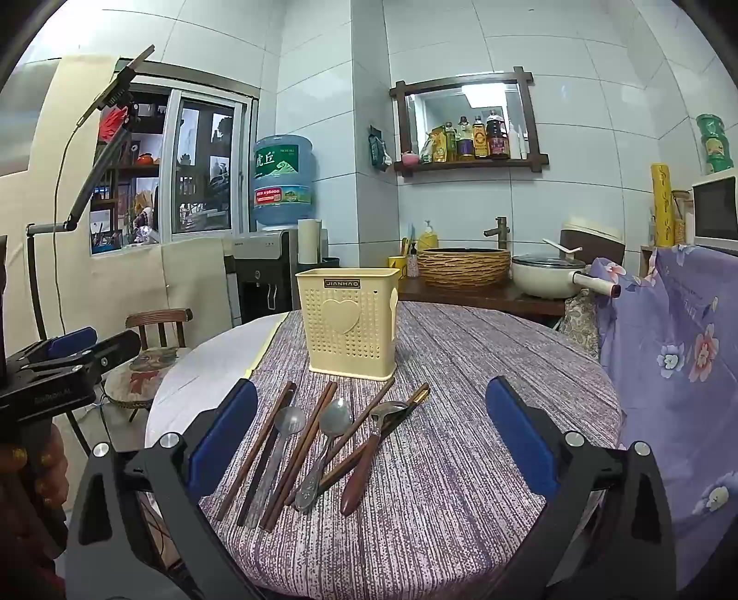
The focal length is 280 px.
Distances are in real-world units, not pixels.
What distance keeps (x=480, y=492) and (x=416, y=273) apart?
118.1 cm

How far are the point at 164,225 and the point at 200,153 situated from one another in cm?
40.3

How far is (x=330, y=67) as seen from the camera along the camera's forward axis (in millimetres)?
1019

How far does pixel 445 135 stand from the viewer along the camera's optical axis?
45.57 inches

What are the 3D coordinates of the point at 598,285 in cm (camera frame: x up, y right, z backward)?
(3.4, 63.6, -59.9)

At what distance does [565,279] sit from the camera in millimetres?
725

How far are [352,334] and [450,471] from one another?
23.3cm

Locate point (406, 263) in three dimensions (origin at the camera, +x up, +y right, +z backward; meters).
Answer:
(0.166, 0.176, -1.339)

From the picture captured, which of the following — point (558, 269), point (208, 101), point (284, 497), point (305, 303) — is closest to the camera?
point (284, 497)

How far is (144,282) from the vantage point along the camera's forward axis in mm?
799

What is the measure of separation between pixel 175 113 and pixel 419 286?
50.31 inches

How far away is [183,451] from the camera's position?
0.196 feet

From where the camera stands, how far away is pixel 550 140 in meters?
0.979

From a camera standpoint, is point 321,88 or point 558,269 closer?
point 558,269

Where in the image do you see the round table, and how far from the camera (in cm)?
(461,461), 22.7 cm

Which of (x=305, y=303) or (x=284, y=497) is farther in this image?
(x=305, y=303)

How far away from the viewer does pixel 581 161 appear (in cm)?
92.7

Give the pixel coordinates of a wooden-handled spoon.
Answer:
[369, 454]

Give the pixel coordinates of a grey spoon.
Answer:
[289,421]

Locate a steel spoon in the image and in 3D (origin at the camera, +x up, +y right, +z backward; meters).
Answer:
(336, 417), at (-0.132, -0.037, -0.292)

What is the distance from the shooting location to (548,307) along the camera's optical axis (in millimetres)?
775

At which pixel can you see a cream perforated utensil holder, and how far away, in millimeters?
[348,323], 393 millimeters
